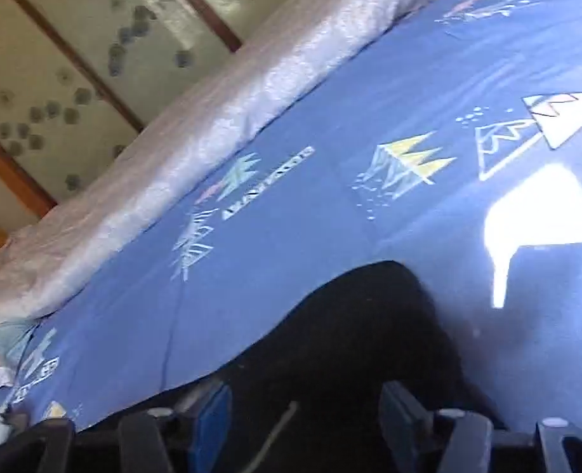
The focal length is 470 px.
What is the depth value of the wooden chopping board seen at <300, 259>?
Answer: Not in view.
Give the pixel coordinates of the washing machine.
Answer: Not found.
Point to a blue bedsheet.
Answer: <438, 228>
